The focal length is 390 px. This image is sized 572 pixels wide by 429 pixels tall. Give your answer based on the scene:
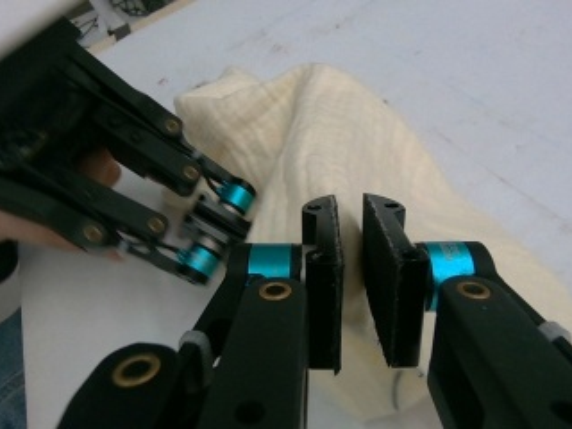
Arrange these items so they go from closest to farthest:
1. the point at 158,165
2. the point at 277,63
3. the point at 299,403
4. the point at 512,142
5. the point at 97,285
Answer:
the point at 299,403 < the point at 158,165 < the point at 512,142 < the point at 97,285 < the point at 277,63

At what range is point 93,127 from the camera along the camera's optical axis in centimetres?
17.4

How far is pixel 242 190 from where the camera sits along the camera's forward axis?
7.13 inches

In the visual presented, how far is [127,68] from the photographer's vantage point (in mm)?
395

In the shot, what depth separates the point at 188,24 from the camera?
41.9 centimetres

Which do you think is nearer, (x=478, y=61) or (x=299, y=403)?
(x=299, y=403)

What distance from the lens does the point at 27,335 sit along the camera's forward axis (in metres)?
0.229

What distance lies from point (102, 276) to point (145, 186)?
68 millimetres

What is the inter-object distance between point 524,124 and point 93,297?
266mm

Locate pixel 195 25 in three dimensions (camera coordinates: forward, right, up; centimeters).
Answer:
(41.0, -9.4, 19.7)

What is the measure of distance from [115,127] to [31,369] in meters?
0.141

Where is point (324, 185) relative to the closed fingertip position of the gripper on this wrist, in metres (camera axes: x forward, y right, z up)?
(0.007, -0.004, 0.015)

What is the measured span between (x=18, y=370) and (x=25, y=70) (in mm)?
260

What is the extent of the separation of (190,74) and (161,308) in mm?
227

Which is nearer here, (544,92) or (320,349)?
(320,349)

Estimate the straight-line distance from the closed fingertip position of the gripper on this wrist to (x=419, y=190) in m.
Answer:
0.079

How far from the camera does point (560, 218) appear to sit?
17.3 centimetres

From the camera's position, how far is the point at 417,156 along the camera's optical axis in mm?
185

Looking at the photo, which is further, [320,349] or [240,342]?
[320,349]

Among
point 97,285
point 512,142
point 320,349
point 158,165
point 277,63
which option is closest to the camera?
point 320,349

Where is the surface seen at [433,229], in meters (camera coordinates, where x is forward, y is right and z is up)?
(0.160, 0.062, -0.006)

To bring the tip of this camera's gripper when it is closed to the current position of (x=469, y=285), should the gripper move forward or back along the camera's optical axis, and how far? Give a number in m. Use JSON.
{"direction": "back", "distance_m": 0.044}

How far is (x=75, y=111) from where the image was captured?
164 mm

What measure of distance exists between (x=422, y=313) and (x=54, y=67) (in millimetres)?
160

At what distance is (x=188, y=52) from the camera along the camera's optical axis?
38.0cm

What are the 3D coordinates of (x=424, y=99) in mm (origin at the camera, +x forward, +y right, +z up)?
(247, 90, 75)

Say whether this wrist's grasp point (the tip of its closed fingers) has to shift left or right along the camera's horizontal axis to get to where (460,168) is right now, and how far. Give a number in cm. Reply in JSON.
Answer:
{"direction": "right", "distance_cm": 8.0}
